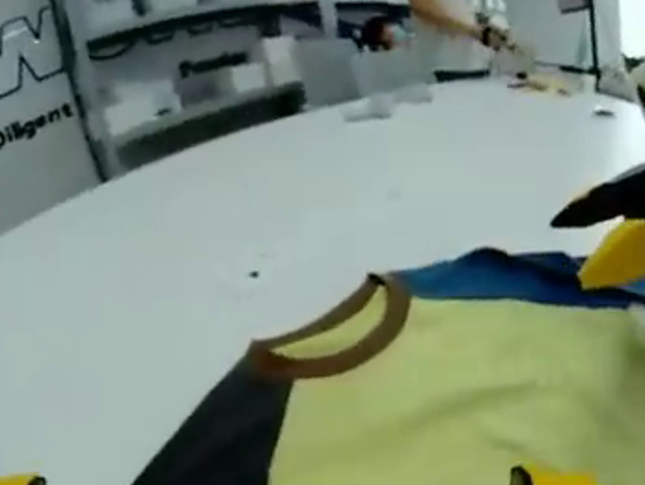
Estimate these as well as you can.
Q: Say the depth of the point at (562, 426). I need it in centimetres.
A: 19 centimetres
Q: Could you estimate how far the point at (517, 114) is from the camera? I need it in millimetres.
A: 929 millimetres
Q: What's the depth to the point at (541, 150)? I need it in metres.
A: 0.65 metres
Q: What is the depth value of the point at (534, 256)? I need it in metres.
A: 0.34 metres
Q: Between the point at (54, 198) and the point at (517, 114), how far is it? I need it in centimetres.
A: 236 centimetres
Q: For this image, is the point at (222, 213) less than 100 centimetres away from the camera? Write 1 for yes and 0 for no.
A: 1
